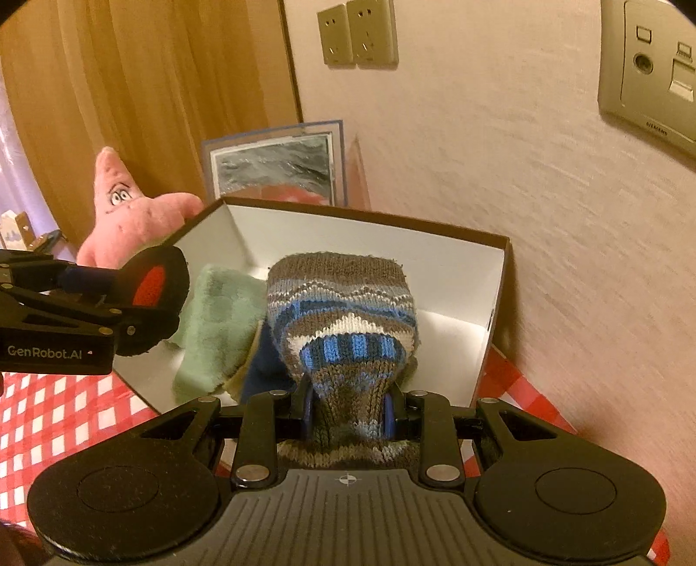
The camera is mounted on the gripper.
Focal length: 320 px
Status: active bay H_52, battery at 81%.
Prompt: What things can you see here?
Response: There is an open box with knitted and cloth items, a pink starfish plush, a framed picture, wall plates, a red checkered cloth and black gripper parts.

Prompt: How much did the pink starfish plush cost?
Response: The photo can't tell.

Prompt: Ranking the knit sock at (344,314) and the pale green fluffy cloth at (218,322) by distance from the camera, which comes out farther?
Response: the pale green fluffy cloth

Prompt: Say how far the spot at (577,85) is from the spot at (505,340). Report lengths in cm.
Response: 24.3 centimeters

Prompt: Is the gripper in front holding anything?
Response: Yes, it is pinching a striped knitted item in brown, blue and cream.

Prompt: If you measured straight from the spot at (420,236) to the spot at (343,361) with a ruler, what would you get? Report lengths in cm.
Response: 19.4 centimeters

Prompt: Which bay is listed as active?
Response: Bay H_52.

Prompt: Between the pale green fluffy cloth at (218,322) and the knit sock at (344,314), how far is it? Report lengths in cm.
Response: 22.2 centimeters

